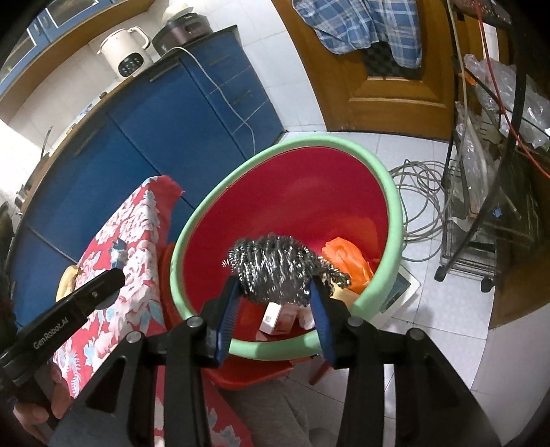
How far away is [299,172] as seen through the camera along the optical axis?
0.281 metres

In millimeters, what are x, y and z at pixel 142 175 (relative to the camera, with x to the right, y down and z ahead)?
(-487, -192, 657)

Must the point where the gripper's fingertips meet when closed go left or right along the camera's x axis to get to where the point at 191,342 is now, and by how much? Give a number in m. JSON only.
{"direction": "left", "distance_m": 0.031}

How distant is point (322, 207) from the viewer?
32.2cm

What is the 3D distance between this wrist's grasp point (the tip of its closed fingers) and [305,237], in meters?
0.262

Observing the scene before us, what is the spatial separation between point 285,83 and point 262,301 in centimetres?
118.7

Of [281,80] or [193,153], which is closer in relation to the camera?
[193,153]

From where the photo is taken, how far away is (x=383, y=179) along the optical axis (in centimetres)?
16.0

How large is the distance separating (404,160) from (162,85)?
1085 millimetres

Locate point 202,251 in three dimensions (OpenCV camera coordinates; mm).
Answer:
(-94, 31, 266)

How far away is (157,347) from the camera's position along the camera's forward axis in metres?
0.063

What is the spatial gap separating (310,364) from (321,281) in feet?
1.921

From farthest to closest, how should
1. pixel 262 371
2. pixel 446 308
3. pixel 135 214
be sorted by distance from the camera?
pixel 446 308
pixel 135 214
pixel 262 371

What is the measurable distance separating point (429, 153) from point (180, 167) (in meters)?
1.132

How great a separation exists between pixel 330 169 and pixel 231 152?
83.6cm

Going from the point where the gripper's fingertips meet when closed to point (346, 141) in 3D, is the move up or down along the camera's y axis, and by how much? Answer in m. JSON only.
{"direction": "up", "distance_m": 0.127}

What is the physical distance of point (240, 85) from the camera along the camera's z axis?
902 millimetres

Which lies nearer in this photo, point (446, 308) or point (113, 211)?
point (446, 308)

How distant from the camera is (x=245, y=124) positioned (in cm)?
100.1

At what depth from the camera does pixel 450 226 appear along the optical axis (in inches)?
19.60

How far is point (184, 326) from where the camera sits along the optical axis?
72mm

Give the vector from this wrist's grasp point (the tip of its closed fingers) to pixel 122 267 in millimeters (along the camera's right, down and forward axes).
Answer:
(-141, 0, 27)

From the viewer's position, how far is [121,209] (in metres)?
0.379

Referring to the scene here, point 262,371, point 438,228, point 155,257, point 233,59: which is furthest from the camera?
point 233,59

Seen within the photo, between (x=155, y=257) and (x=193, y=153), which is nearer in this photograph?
(x=155, y=257)

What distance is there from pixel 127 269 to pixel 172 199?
0.828 feet

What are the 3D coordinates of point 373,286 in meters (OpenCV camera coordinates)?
(0.067, 0.039, 0.126)
